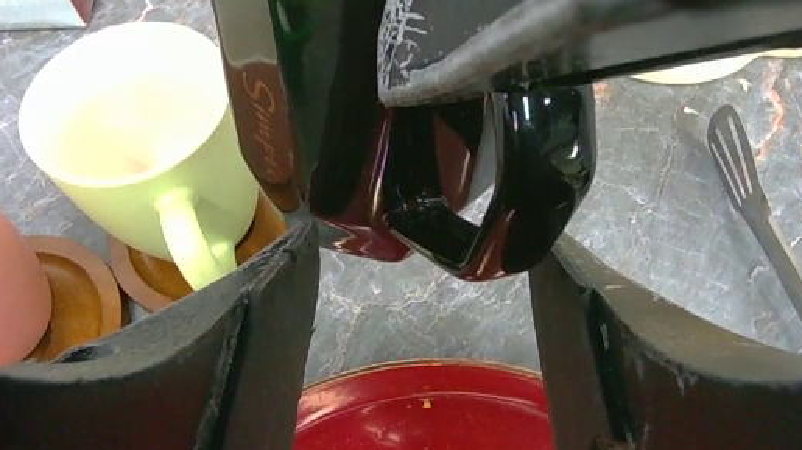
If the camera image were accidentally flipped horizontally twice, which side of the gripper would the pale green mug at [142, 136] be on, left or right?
Left
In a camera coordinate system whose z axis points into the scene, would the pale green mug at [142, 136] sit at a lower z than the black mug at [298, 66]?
No
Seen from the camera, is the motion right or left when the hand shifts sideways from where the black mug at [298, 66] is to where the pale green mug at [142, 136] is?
Left
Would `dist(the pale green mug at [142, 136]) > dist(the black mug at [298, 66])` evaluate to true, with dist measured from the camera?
Yes
